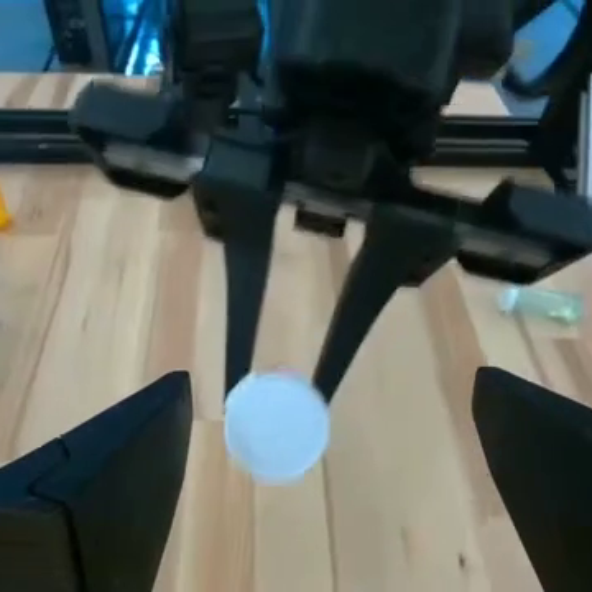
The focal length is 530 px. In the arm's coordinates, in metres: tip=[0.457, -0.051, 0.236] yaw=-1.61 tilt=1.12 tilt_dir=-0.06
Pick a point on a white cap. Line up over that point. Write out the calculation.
White cap: at (275, 425)
Spot straight below the gripper: (318, 462)
Error right in the picture: about -0.011 m
Error up in the picture: about 0.008 m
Picture right, in the arm's axes = (cos(yaw), sin(yaw)) = (cos(-1.61), sin(-1.61)) = (-0.039, -0.999)
Picture up, in the arm's axes = (-sin(yaw), cos(yaw)) = (0.999, -0.039)
Move = error right * picture right + error up * picture up = -0.011 * (-0.039, -0.999) + 0.008 * (0.999, -0.039) = (0.008, 0.011) m
Goal = tip + move = (0.457, -0.051) + (0.008, 0.011) = (0.465, -0.040) m
Length of the move = sqrt(0.008^2 + 0.011^2) = 0.014 m
Lined up to begin with (within 0.02 m)? 0.014 < 0.02, so yes
